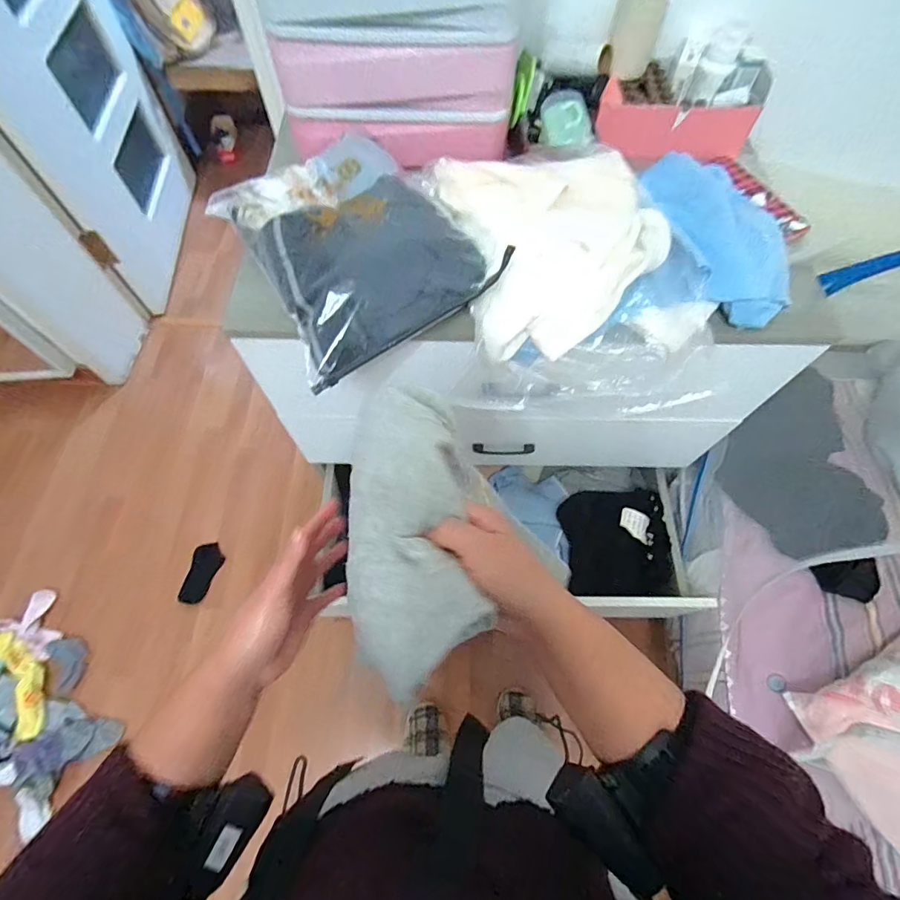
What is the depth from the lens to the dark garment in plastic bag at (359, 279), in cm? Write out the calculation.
Edge pixels: (308, 367), (513, 247)
True size parallel to the image plane ≈ 28.9 cm
Size in pixels = √((513 − 308)² + (367 − 247)²) = 238 px
Focal length ≈ 450 px
Depth = focal length × true size ÷ size in pixels = 450 × 28.9 ÷ 238 = 54.6 cm
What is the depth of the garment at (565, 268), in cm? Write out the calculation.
Edge pixels: (454, 214), (660, 214)
True size parallel to the image plane ≈ 26.0 cm
Size in pixels = 660 − 454 = 206 px
Depth = focal length × true size ÷ size in pixels = 450 × 26.0 ÷ 206 = 56.8 cm
